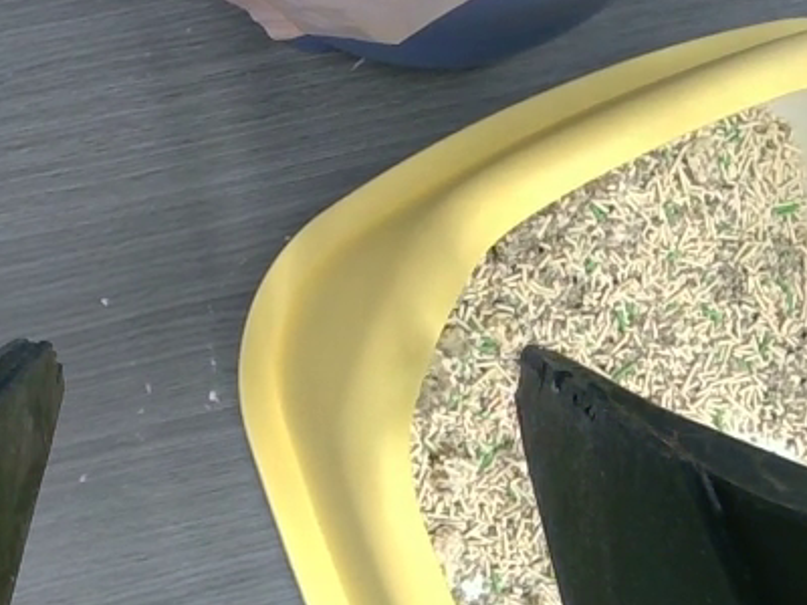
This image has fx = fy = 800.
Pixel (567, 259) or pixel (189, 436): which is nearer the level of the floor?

Pixel (189, 436).

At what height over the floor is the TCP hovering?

18.5 cm.

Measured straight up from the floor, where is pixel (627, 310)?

2.2 cm.

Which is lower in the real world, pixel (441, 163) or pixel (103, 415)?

Pixel (103, 415).

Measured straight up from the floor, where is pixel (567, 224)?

4.7 cm.

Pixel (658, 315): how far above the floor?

1.8 cm.

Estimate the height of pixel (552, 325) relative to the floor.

3.1 cm.

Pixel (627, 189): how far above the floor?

4.3 cm.

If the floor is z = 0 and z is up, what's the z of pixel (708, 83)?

14.5 cm.

